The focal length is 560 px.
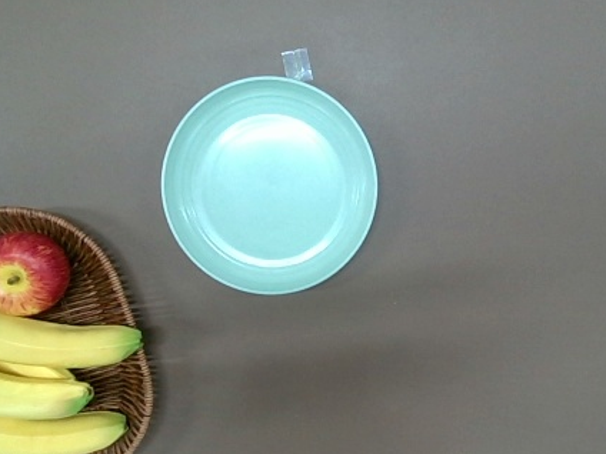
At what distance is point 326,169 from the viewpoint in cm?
52.3

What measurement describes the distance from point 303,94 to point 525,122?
207 millimetres

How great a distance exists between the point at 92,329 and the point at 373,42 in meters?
0.37

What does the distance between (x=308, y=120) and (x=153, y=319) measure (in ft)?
0.81

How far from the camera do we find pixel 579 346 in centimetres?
53.8

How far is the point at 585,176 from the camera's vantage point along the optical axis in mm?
519

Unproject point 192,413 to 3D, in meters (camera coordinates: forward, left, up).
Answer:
(0.559, 0.114, -0.191)

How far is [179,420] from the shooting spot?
561 millimetres

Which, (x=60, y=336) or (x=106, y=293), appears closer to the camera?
(x=60, y=336)

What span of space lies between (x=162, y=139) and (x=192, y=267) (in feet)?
0.41

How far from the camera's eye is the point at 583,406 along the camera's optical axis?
544 mm

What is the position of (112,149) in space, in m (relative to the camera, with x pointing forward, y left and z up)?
(0.532, 0.180, 0.073)

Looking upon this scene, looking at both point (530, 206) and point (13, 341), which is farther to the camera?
point (530, 206)

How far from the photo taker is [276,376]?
0.55 metres

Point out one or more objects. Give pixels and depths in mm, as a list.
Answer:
- basket (116, 320): 530 mm

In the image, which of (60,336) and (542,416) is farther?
(542,416)

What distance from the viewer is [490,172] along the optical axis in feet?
1.71

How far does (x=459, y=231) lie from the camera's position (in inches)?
20.84
